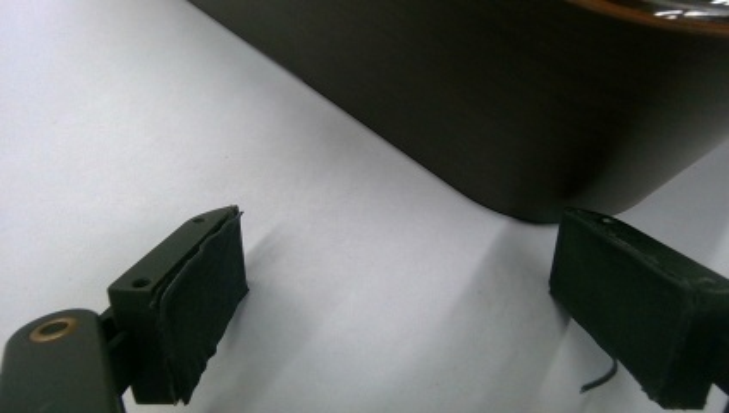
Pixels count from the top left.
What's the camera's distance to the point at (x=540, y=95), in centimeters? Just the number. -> 7.2
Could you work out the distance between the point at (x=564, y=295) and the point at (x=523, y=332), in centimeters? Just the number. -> 1.6
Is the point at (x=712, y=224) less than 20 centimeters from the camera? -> yes
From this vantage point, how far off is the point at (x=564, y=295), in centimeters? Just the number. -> 8.5
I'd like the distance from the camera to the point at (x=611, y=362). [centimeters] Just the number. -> 8.3
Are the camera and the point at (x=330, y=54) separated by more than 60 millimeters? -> yes
